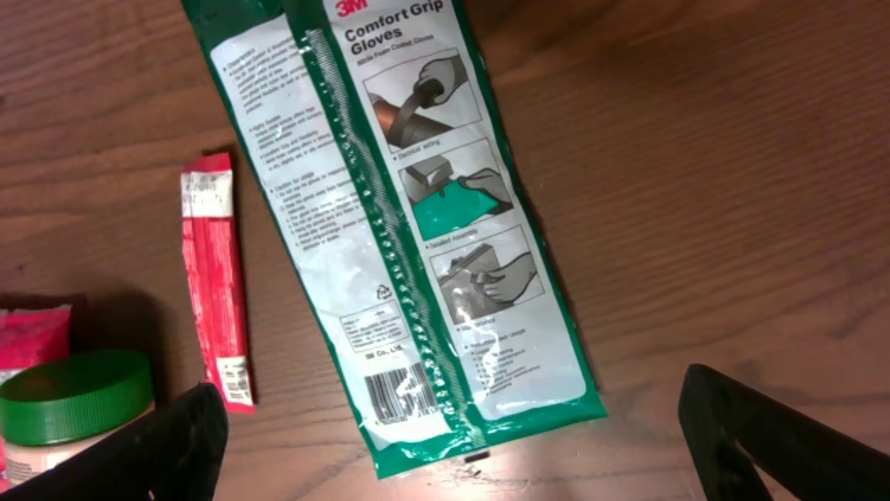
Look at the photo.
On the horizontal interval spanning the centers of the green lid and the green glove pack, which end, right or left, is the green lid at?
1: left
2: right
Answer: 1
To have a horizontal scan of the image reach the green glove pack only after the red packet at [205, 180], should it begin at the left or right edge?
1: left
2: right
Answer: 1
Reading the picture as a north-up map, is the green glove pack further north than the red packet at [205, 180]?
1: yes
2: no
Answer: 1
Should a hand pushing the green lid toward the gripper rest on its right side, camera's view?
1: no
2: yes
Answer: 1
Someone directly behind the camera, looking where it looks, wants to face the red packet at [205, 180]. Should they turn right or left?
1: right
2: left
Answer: 2
